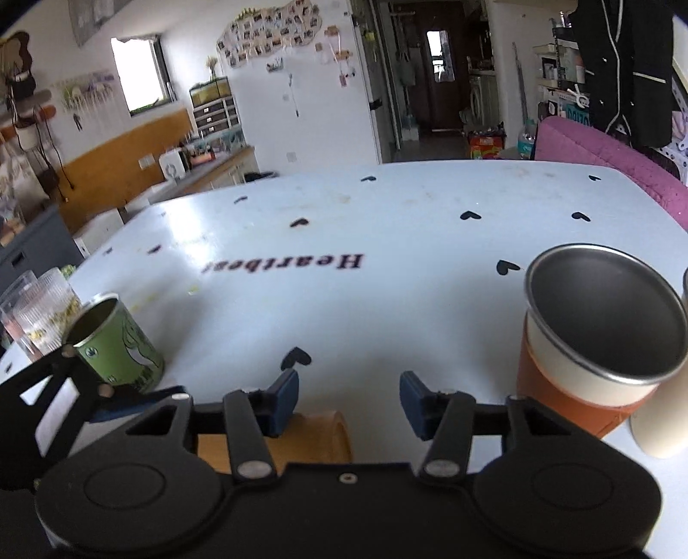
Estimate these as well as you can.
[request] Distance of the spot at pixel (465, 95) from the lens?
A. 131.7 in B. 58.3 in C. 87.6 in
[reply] A
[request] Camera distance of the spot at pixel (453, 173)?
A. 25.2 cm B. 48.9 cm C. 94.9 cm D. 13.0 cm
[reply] B
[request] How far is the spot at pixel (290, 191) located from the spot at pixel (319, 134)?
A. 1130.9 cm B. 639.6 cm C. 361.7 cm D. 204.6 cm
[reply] D
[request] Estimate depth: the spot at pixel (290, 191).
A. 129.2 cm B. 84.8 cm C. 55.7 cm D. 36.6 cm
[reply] C
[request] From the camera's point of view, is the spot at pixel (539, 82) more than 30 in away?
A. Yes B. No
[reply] A
